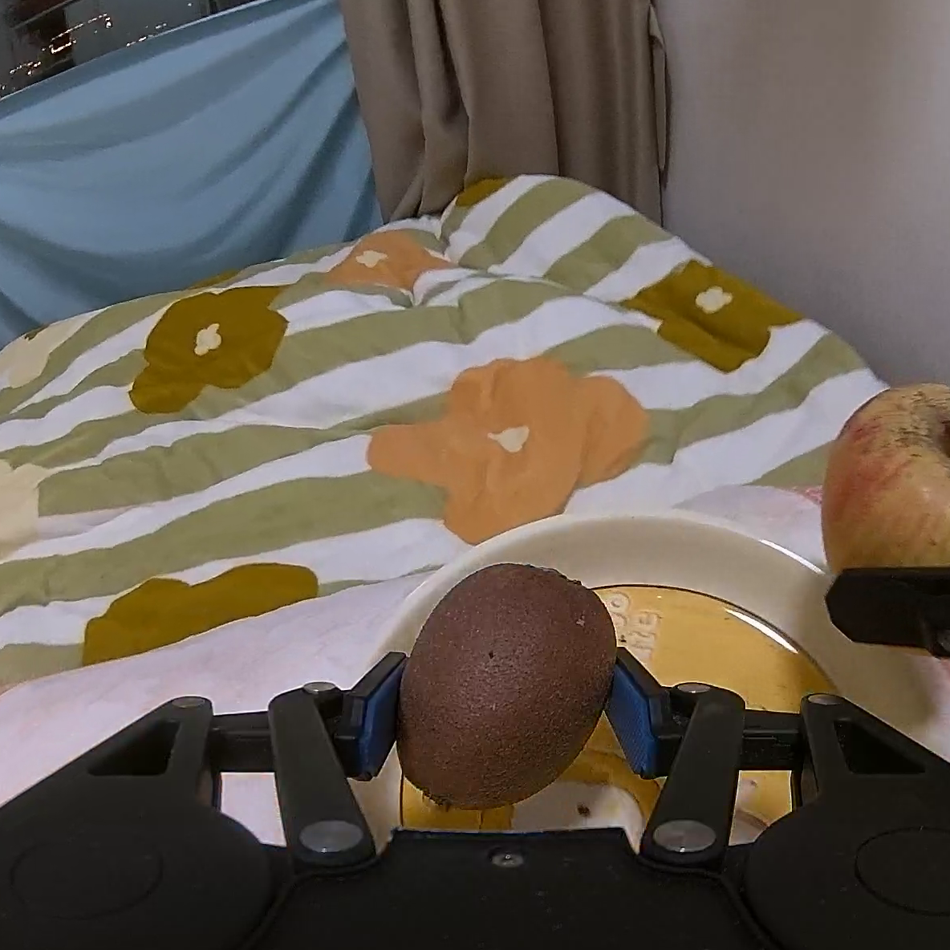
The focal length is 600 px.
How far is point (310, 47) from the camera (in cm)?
89.9
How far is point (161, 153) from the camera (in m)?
0.93
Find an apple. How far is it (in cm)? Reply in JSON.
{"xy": [929, 476], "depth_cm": 11.0}
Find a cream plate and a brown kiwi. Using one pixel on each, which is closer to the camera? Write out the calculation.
Cream plate: pixel (769, 592), depth ≈ 21.8 cm
Brown kiwi: pixel (506, 682), depth ≈ 12.3 cm
Depths: 12.3 < 21.8
Closer: brown kiwi
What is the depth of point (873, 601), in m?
0.12
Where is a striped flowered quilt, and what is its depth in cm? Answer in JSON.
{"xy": [163, 468], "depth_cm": 60.4}
